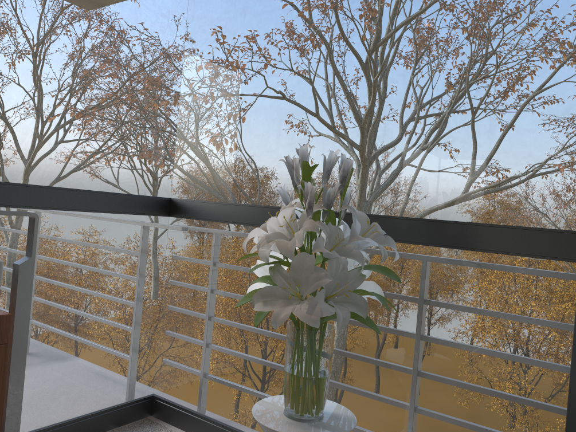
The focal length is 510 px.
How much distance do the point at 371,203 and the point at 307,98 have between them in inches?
403

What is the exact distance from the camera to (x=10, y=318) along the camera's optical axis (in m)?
1.44

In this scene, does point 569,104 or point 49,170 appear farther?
point 49,170

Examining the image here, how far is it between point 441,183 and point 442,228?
2060 millimetres

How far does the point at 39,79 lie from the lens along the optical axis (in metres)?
19.1

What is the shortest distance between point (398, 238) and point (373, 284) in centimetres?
33

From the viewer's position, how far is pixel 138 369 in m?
54.8

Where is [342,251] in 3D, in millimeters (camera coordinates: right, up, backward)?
(149, -98, -1387)

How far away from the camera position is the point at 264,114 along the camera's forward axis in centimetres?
468

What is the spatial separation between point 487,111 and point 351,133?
1.09 meters

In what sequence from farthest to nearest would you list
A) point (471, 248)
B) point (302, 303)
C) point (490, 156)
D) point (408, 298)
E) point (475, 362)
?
point (475, 362) > point (490, 156) > point (408, 298) > point (471, 248) > point (302, 303)

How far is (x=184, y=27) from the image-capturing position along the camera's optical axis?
5.31 meters

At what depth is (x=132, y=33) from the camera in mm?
4837

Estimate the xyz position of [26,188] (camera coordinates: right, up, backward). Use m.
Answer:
(-0.99, 0.11, -1.93)

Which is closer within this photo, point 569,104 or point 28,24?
point 569,104

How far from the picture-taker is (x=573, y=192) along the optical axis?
47.3ft

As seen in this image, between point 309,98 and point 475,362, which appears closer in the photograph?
point 309,98

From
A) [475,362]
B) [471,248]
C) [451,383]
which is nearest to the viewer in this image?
[471,248]

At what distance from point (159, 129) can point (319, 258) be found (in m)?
13.3

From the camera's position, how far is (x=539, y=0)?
352 cm

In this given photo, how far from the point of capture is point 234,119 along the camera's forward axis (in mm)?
10985

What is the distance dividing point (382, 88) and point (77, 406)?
12.5 meters

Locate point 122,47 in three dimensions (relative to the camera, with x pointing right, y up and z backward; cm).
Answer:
(-159, 162, -487)
